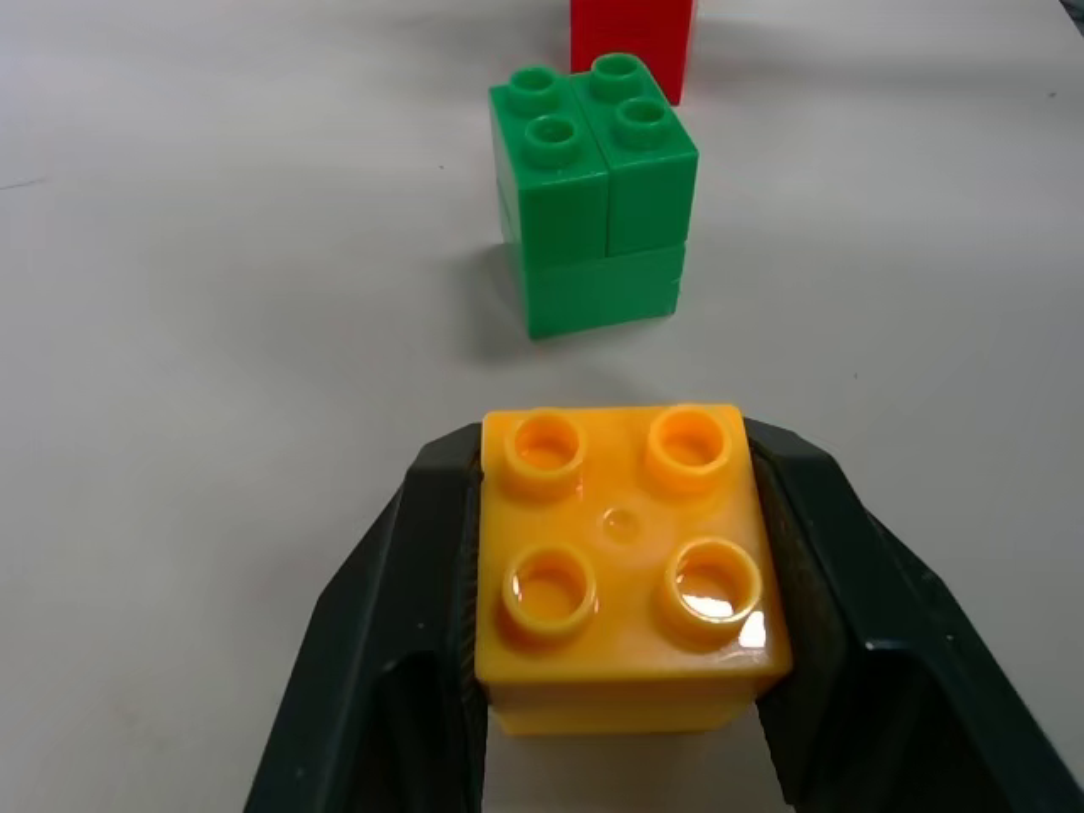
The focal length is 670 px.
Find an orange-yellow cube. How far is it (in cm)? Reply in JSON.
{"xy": [619, 568], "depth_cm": 7.2}
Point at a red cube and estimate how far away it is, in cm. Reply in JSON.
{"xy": [630, 31], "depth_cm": 16.3}
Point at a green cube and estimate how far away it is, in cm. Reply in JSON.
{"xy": [593, 193], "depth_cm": 11.0}
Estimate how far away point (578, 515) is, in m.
0.076
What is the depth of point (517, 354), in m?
0.131
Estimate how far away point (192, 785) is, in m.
0.086
